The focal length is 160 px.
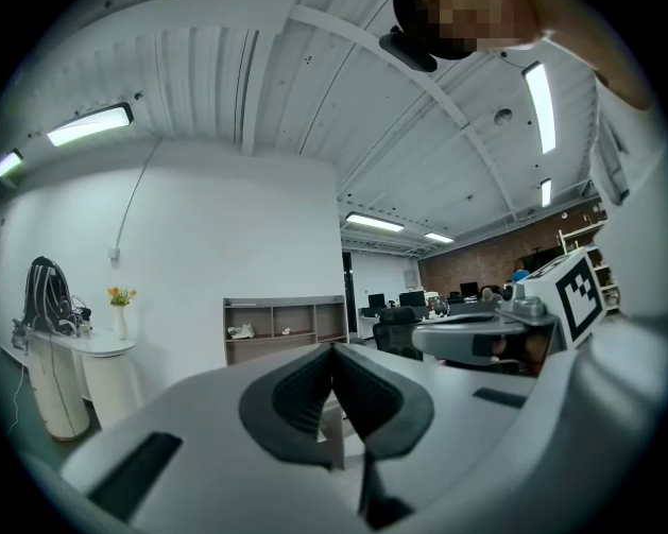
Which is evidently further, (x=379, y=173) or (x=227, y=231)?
(x=379, y=173)

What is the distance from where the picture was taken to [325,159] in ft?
5.696

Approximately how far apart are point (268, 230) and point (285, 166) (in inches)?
30.51

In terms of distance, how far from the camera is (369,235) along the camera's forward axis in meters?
3.762

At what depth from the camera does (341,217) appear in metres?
2.984

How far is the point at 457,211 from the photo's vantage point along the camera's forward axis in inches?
116.75

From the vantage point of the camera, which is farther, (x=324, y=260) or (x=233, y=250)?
(x=324, y=260)

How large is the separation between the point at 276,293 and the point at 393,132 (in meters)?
2.005

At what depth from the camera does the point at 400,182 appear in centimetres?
218.6

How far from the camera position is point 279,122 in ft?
3.960

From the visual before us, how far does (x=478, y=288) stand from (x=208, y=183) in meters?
5.986

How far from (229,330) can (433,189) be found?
325.2cm

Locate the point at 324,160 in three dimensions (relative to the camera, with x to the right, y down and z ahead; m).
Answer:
(-0.114, -1.283, 1.723)

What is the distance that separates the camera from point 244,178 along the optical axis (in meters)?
1.241

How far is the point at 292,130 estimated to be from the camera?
4.297 ft

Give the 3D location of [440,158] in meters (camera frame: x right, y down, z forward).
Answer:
(1.418, -1.445, 1.666)

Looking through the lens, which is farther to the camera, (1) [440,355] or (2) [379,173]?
(2) [379,173]

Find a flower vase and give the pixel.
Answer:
(120, 296)
